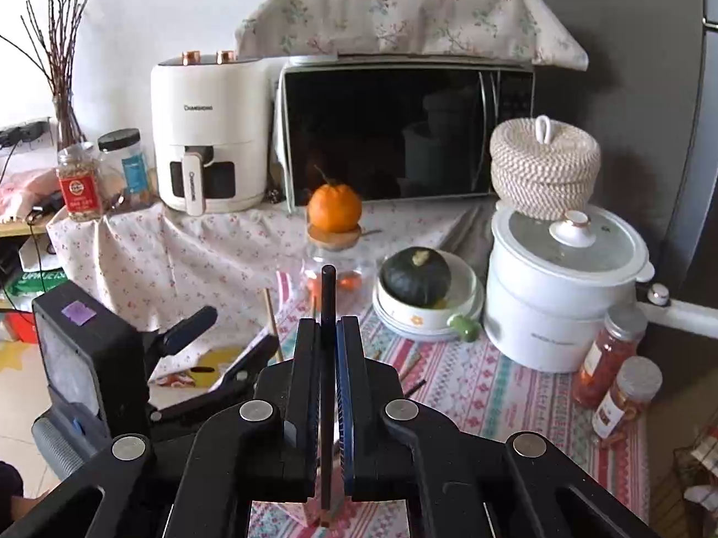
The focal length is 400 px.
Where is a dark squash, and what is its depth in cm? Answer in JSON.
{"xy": [416, 276], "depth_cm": 57.4}
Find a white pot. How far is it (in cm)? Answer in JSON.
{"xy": [557, 276], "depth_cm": 42.3}
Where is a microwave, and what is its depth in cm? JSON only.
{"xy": [388, 127], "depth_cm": 68.7}
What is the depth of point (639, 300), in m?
0.47
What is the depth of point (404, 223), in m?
0.82
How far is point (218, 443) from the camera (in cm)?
6.7
